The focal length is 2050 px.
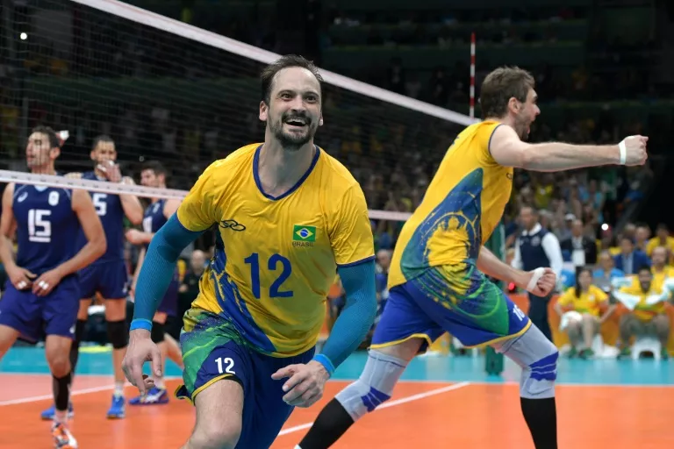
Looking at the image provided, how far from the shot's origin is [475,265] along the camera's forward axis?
11.4m

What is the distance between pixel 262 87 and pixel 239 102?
36130 millimetres

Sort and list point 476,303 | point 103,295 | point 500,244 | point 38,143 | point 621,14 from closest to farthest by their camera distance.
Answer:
point 476,303 < point 38,143 < point 103,295 < point 500,244 < point 621,14

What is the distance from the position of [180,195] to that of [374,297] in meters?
8.59

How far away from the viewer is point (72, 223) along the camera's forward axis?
14867 millimetres

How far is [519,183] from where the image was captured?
4428cm

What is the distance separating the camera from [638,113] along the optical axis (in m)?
48.9

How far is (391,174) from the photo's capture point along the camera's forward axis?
99.0ft

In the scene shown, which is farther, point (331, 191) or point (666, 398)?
point (666, 398)

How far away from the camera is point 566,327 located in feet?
99.3

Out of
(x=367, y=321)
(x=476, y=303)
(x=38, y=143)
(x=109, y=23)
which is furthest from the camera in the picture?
(x=109, y=23)

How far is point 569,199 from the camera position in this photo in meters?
42.0

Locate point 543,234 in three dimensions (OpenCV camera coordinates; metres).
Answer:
(2.65, 0.13, 26.25)

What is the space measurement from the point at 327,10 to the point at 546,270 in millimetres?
44739

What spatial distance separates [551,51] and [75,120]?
2066 centimetres

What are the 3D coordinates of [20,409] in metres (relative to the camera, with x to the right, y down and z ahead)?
(-2.86, 1.68, 18.48)

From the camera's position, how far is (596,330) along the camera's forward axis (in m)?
30.3

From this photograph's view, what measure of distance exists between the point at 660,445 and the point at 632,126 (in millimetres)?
33852

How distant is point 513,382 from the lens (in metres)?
23.2

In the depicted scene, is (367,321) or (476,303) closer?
(367,321)

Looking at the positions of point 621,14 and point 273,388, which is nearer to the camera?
point 273,388

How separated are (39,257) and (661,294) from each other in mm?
16542

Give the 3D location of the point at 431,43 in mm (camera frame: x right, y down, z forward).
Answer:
(2485, -4773, 53875)
